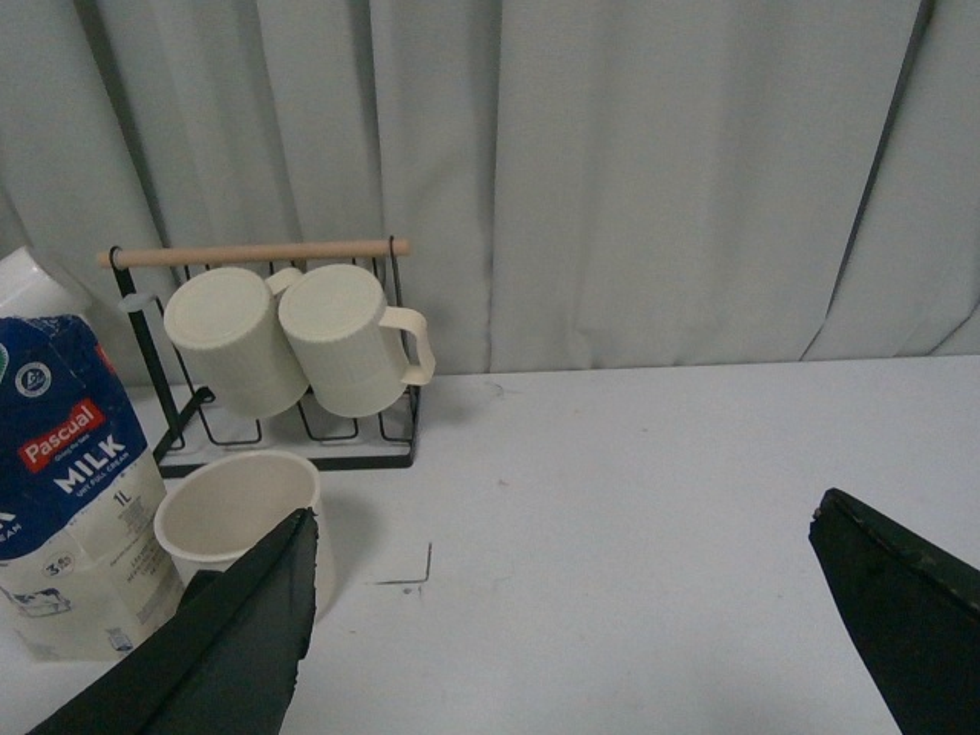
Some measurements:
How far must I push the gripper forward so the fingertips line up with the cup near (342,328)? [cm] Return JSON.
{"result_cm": 29.9}
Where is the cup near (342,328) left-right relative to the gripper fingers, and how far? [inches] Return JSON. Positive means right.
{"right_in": -4.3}
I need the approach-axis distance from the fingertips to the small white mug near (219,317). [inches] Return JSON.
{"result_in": 12.1}
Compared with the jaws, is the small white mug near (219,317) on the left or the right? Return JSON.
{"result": "left"}
